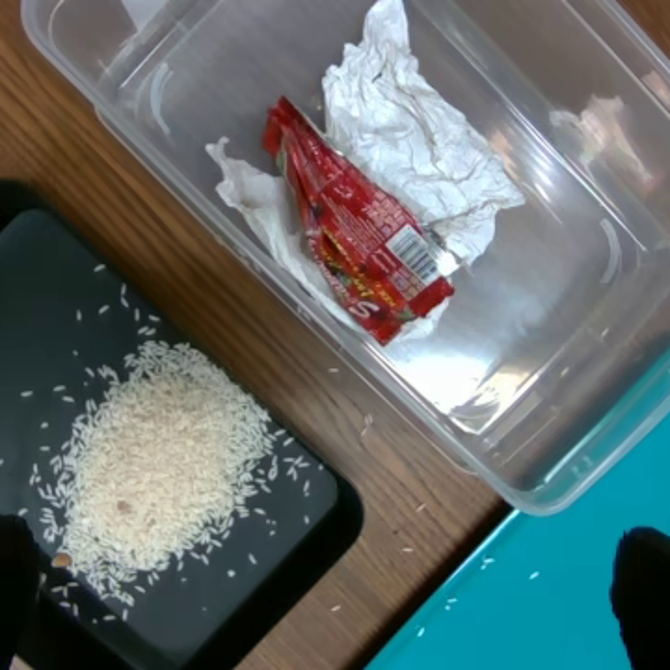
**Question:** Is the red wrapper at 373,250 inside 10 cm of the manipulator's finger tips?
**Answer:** No.

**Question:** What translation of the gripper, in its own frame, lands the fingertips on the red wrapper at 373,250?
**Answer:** Right: 2.4 cm, down: 2.6 cm, forward: 23.2 cm.

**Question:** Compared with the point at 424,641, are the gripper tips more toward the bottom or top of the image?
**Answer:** Top.

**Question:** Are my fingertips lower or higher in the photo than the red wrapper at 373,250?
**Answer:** Lower.

